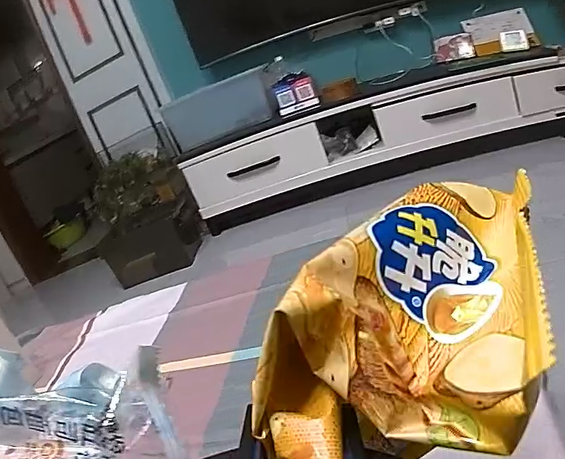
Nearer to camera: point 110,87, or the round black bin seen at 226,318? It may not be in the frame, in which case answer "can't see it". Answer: can't see it
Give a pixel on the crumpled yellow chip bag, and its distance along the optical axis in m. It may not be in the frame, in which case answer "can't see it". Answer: 407,326, 0.10 meters
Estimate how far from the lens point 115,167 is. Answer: Estimated at 2.09 meters.
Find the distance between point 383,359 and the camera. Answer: Roughly 0.10 meters from the viewpoint.
